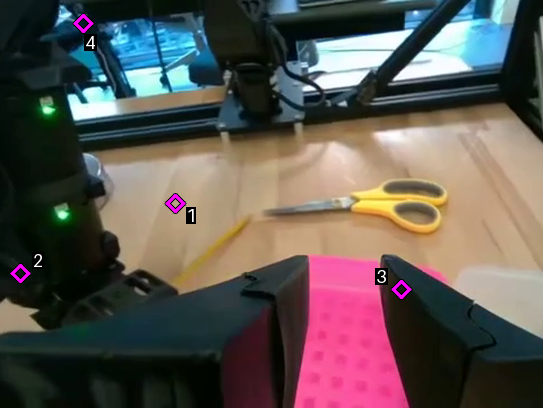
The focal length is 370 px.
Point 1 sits 18 in from the camera.
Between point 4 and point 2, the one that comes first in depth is point 2.
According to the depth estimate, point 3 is 3 in from the camera.
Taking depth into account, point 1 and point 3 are 16 in apart.
